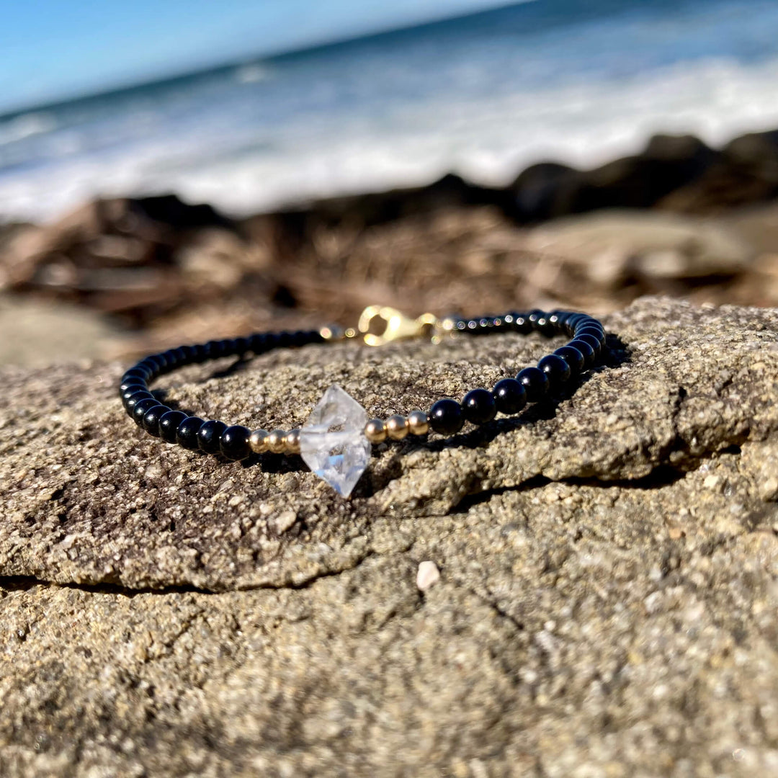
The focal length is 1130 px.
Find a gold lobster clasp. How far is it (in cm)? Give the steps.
Position in the image: (392, 325)
Opposite edges: (356, 325), (439, 324)
Size in pixels = √((439 − 356)² + (325 − 324)²) = 83 px
True size ≈ 1.4 cm
Distance = focal length × true size ÷ size in pixels = 1130 × 1.4 ÷ 83 = 19.1 cm
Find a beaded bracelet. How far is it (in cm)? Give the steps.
Position in the image: (349, 418)
Opposite edges: (138, 422), (597, 356)
Size in pixels = √((597 − 138)² + (422 − 356)²) = 464 px
True size ≈ 5.6 cm
Distance = focal length × true size ÷ size in pixels = 1130 × 5.6 ÷ 464 = 13.6 cm
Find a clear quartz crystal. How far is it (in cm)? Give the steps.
Position in the image: (336, 440)
Opposite edges: (333, 386), (339, 493)
Size in pixels = √((339 − 333)² + (493 − 386)²) = 107 px
True size ≈ 1.3 cm
Distance = focal length × true size ÷ size in pixels = 1130 × 1.3 ÷ 107 = 13.7 cm
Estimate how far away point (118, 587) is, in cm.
13.1
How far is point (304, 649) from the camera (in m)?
0.123
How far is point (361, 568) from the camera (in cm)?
12.7
